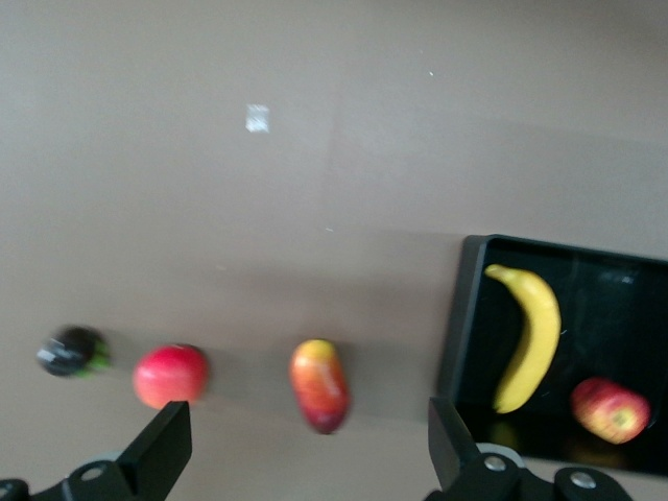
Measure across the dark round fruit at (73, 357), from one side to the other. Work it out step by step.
True span ~ 6.0 cm
Edge pixels: (70, 327), (75, 376)
Span in pixels = sqrt((75 - 70)**2 + (376 - 327)**2) = 49 px
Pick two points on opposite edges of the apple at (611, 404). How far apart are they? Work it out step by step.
True span ~ 6.8 cm
Edge pixels: (596, 436), (620, 386)
Span in pixels = sqrt((620 - 596)**2 + (436 - 386)**2) = 55 px
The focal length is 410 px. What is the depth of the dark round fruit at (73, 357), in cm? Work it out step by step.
Depth = focal length * true span / span in pixels = 410 * 6.0 / 49 = 50.2 cm
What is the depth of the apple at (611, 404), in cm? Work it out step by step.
Depth = focal length * true span / span in pixels = 410 * 6.8 / 55 = 50.7 cm
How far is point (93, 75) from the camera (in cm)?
48.5
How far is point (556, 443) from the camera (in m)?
0.481
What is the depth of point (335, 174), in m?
0.500
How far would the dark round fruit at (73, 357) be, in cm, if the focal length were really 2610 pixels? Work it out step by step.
Depth = focal length * true span / span in pixels = 2610 * 6.0 / 49 = 319.6 cm
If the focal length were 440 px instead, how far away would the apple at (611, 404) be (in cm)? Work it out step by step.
Depth = focal length * true span / span in pixels = 440 * 6.8 / 55 = 54.4 cm
